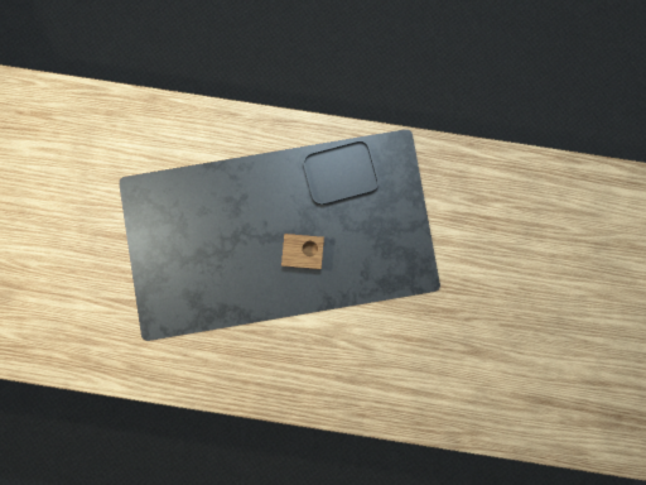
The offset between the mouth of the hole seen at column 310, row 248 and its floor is 23 millimetres.
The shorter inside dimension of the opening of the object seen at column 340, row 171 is 101 millimetres.
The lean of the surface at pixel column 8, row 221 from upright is 90°.
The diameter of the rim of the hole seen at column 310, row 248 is 32 millimetres.
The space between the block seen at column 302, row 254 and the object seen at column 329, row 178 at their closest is 67 millimetres.
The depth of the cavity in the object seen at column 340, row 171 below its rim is 11 millimetres.
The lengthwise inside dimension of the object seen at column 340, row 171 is 132 millimetres.
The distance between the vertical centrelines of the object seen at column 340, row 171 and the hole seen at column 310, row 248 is 169 millimetres.
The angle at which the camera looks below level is 86°.
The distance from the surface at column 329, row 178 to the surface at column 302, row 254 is 166 millimetres.
